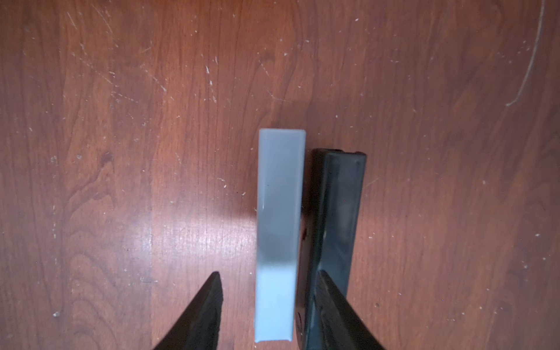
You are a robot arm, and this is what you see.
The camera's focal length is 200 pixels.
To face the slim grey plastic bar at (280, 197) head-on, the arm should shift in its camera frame up.
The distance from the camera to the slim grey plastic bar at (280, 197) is 4 inches.
